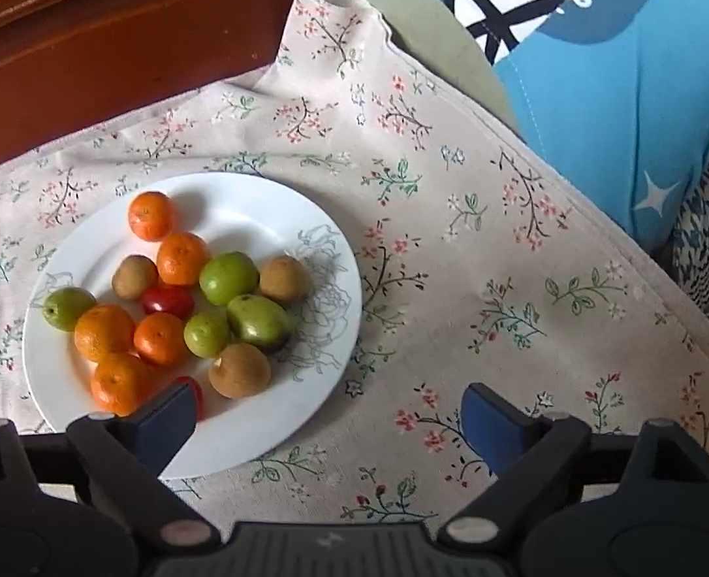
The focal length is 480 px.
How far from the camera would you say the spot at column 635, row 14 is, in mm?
140

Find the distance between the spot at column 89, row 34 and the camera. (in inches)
11.6

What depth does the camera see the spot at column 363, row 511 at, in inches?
8.3

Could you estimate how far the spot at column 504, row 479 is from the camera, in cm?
7.1

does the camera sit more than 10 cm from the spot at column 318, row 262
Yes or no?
yes

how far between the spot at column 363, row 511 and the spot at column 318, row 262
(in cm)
14.1

